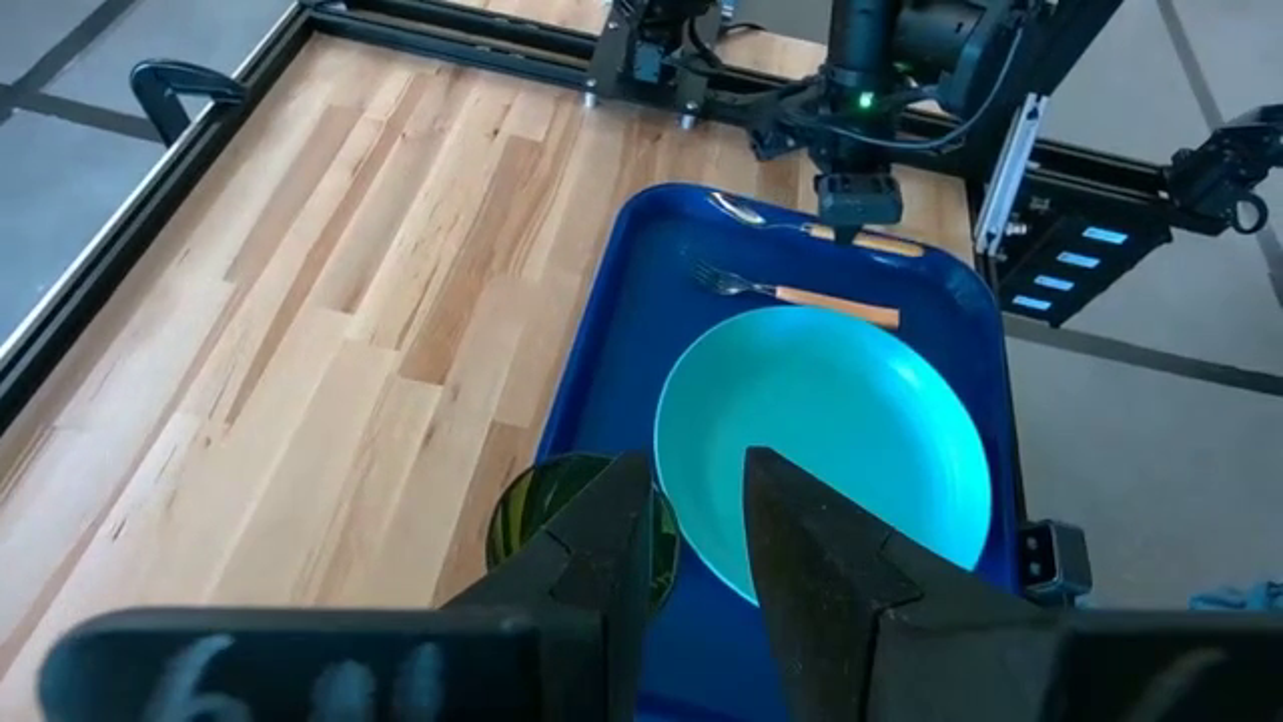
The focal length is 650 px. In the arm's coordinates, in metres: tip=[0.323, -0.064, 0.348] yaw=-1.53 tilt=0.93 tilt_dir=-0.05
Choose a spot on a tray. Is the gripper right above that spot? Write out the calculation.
Tray: at (710, 680)
Going straight down, the gripper lands at: (595, 706)
Offset right in the image: about 0.075 m
Offset up in the image: about 0.016 m
Image right, in the arm's axes = (cos(yaw), sin(yaw)) = (cos(-1.53), sin(-1.53)) = (0.041, -0.999)
Image up, in the arm's axes = (-sin(yaw), cos(yaw)) = (0.999, 0.041)
Move = offset right * image right + offset up * image up = 0.075 * (0.041, -0.999) + 0.016 * (0.999, 0.041) = (0.019, -0.074) m
New position = tip + move = (0.323, -0.064) + (0.019, -0.074) = (0.342, -0.138) m
Length of the move = sqrt(0.019^2 + (-0.074)^2) = 0.076 m
Lined up (within 0.02 m)? 0.076 >= 0.02, so no
